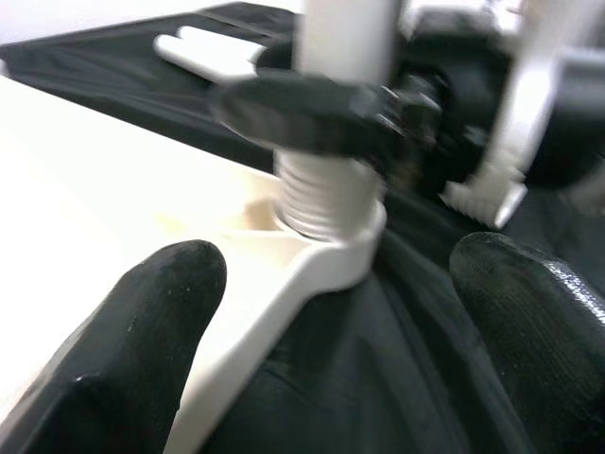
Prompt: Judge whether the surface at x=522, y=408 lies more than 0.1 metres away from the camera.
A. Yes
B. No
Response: B. No

